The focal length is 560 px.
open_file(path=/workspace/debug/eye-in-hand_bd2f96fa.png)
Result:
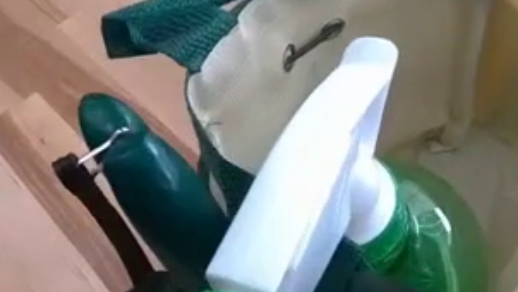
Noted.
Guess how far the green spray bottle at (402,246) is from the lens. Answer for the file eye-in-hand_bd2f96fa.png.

about 15.2cm

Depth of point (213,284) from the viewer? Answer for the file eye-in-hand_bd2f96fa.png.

about 9.5cm

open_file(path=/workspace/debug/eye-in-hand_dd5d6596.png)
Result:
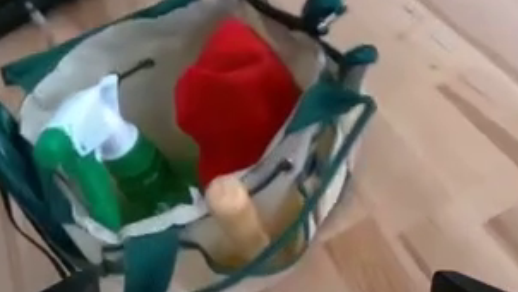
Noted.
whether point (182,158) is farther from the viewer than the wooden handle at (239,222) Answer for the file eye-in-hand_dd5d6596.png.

yes

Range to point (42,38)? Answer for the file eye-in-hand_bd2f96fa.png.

about 40.4cm

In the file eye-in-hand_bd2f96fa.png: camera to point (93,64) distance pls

about 38.3cm

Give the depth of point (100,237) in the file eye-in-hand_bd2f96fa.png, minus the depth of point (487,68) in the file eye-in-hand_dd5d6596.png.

-12.2cm

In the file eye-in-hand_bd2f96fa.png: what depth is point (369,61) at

about 13.5cm

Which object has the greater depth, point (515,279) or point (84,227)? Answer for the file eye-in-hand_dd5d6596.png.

point (515,279)

